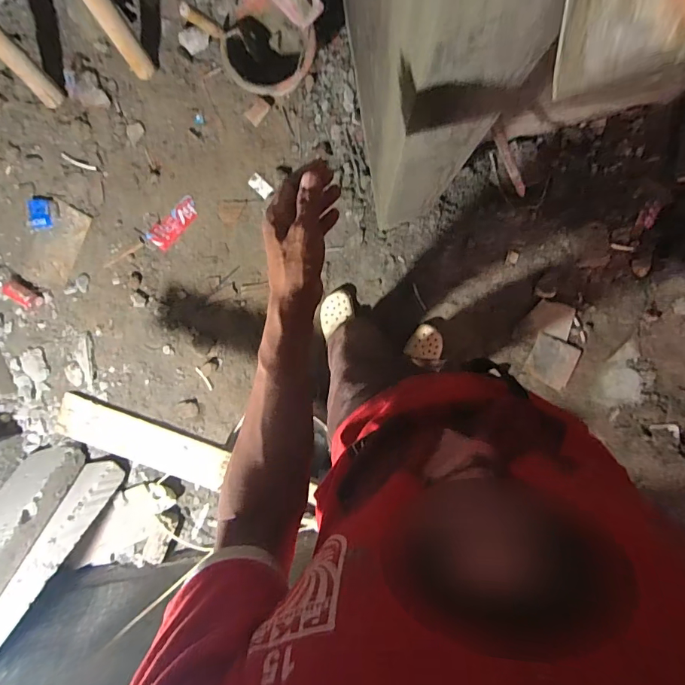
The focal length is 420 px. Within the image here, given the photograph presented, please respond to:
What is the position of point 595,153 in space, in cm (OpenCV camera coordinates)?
(73.9, -55.4, 123.6)

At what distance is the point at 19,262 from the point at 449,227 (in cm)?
134.6

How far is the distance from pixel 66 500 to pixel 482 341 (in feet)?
4.336

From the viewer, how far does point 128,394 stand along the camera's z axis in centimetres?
135.3

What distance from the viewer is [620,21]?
0.181m

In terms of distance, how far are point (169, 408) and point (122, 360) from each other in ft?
0.720

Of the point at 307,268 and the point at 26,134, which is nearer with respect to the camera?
the point at 307,268

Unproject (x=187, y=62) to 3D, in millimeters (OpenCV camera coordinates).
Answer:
(-461, -831, 1252)

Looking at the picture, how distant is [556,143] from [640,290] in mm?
505

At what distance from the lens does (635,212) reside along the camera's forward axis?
122.7 cm

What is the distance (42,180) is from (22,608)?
1180 millimetres

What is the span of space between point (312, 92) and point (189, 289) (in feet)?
2.303

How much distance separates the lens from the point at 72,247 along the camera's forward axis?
4.328 ft

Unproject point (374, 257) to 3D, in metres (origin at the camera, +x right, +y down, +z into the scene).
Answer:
(0.099, -0.264, 1.308)

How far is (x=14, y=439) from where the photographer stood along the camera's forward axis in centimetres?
134.4

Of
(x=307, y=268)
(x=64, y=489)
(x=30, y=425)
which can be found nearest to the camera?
(x=307, y=268)

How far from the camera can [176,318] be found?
134.1 cm

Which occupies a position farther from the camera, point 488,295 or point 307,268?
point 488,295

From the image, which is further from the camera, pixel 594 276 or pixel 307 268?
pixel 594 276

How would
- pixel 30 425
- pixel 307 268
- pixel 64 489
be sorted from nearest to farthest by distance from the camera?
pixel 307 268
pixel 64 489
pixel 30 425

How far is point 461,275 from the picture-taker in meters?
1.325

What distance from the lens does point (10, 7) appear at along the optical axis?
121.1 centimetres

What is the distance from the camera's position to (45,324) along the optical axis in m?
1.353
